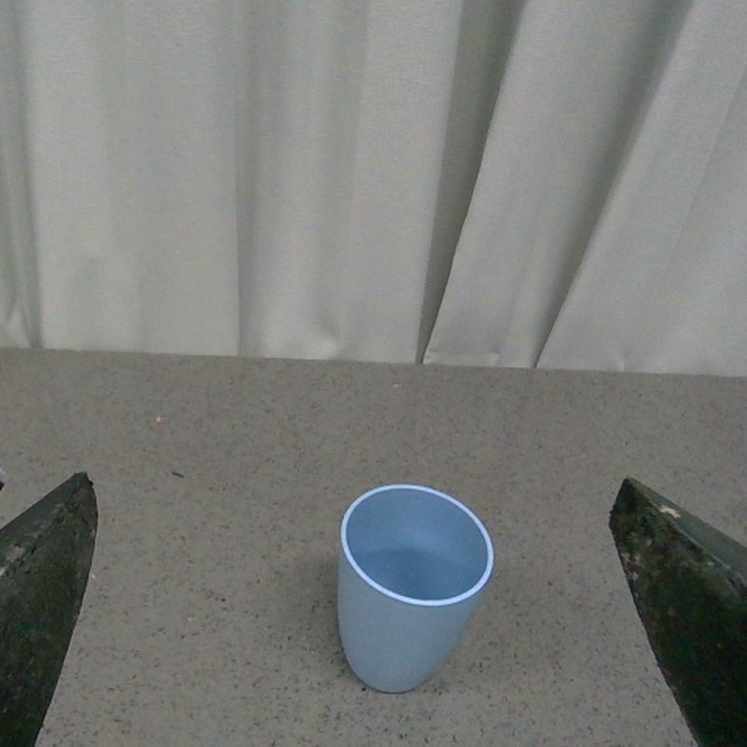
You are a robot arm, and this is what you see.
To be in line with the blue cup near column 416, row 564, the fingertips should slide 6.5 cm to the right.
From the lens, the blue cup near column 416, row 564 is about 37.4 cm away.
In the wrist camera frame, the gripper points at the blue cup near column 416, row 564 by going down.
